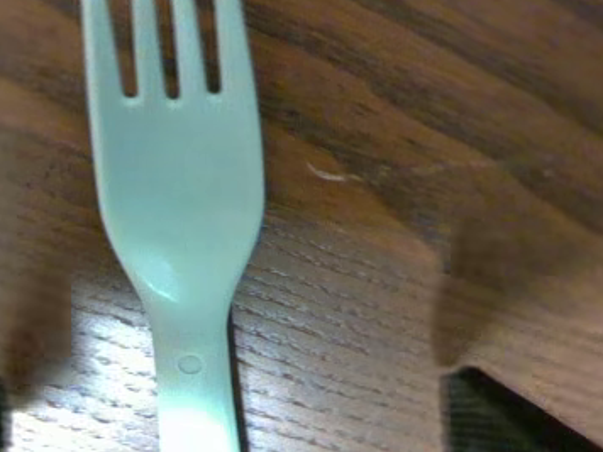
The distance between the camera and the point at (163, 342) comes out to 96 mm.
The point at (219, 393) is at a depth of 102 mm.
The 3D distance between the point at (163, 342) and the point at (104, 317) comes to 12 mm.
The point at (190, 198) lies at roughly 86 mm from the camera.
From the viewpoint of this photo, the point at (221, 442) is 107 mm away.
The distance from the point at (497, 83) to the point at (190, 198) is 52 mm.
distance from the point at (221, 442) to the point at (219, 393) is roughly 12 mm
